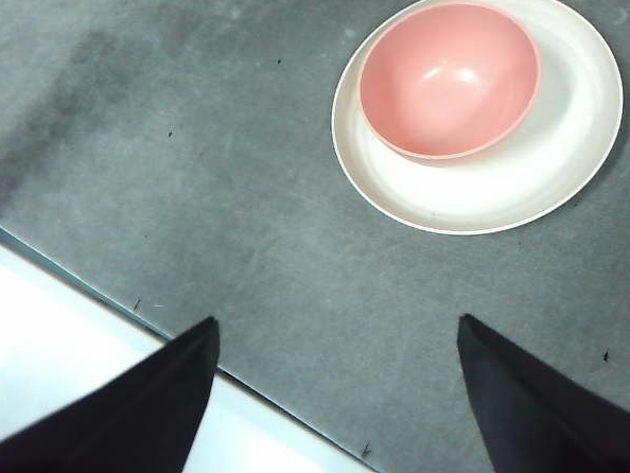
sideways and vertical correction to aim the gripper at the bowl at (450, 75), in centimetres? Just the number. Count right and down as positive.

[9.2, -3.8]

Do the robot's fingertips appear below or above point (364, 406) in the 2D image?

above

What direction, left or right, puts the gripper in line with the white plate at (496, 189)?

right

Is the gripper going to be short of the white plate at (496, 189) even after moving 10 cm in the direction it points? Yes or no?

yes

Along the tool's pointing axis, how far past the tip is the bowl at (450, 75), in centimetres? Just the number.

30.4

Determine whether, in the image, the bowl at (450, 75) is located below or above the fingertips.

above

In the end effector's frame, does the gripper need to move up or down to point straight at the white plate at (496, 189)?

down

